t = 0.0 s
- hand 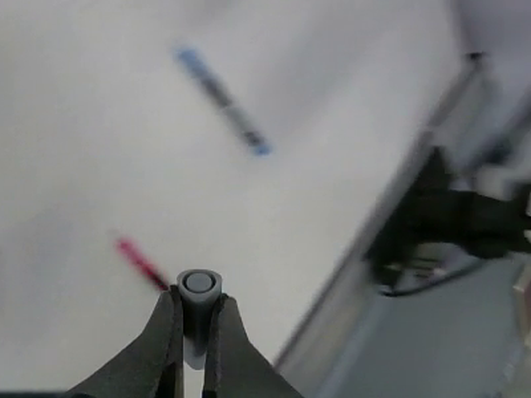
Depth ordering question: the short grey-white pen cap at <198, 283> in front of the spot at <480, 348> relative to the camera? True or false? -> true
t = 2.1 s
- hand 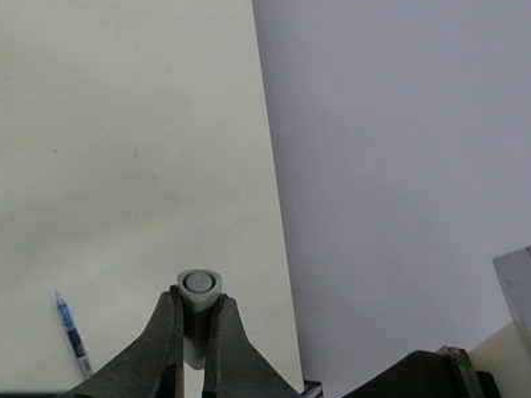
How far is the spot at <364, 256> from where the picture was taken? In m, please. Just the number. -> 0.801
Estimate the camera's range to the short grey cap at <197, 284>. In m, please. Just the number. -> 0.136
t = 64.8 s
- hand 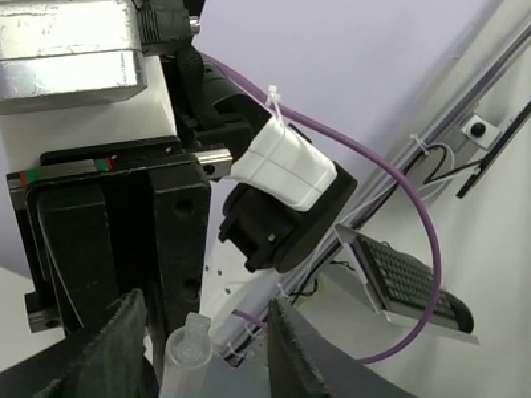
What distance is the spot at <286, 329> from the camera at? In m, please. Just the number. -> 0.114
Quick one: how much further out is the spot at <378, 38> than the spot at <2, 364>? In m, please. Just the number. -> 0.239
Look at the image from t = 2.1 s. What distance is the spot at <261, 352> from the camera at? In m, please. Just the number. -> 0.731
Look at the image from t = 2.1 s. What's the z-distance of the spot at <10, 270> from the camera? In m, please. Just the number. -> 0.414
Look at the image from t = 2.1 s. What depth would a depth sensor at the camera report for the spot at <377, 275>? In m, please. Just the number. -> 0.794
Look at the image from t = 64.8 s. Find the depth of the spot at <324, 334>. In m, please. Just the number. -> 1.204
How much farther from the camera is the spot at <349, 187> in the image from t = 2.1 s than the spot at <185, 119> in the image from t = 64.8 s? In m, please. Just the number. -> 0.519
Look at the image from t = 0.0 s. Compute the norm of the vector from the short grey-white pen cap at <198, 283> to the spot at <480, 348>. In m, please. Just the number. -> 0.806
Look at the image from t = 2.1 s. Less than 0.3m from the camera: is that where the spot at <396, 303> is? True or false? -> false
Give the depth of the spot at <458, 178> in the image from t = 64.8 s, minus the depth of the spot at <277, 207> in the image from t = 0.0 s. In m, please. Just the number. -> 0.362
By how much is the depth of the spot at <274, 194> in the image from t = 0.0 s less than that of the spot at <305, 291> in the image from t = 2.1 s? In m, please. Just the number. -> 0.402
